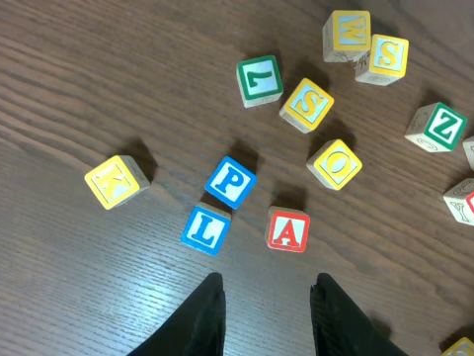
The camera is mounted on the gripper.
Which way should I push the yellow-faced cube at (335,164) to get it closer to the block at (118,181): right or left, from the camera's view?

left

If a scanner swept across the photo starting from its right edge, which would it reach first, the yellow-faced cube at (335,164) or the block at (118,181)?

the yellow-faced cube

